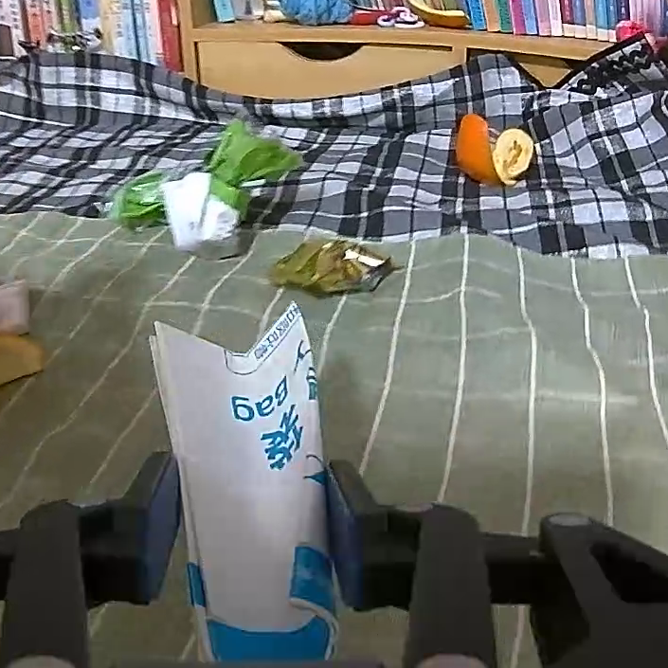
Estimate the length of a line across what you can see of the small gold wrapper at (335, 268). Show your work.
Real size ~ 6.0 cm
Endpoints: (273, 266), (393, 270)
Size in pixels = sqrt((393 - 273)**2 + (270 - 266)**2) = 120 px
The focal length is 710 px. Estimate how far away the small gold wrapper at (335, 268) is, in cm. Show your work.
Distance from the camera = focal length * real size / size in pixels = 710 * 6.0 / 120 = 35.5 cm
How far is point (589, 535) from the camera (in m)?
0.08
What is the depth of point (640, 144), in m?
0.47
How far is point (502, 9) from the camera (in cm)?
54.0
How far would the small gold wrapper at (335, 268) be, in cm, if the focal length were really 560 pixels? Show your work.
Distance from the camera = focal length * real size / size in pixels = 560 * 6.0 / 120 = 28.0 cm
